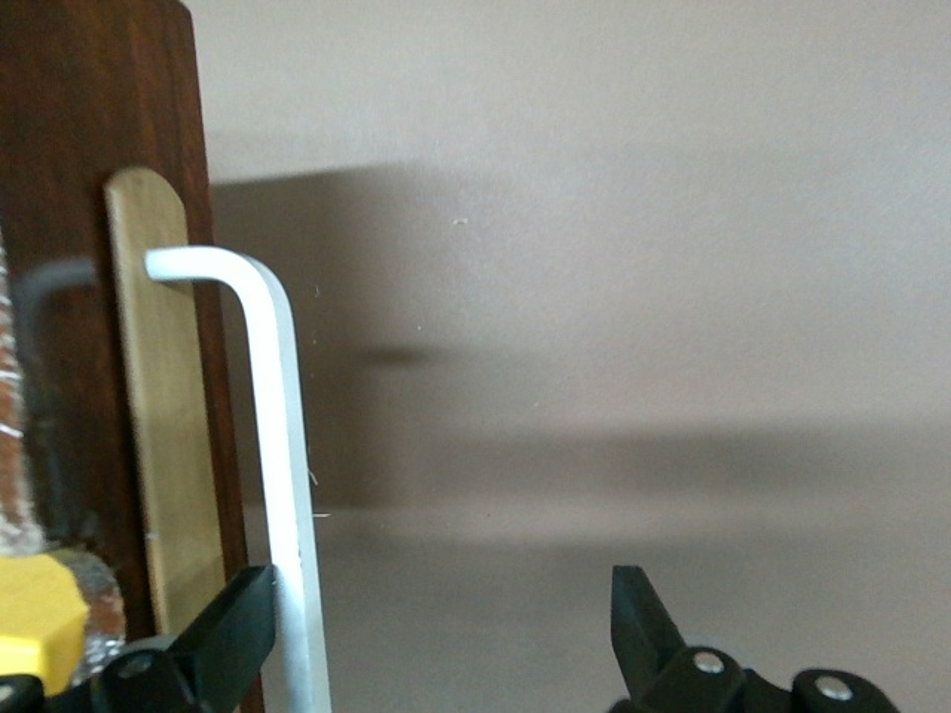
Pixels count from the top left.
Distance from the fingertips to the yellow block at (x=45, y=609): 96 millimeters.
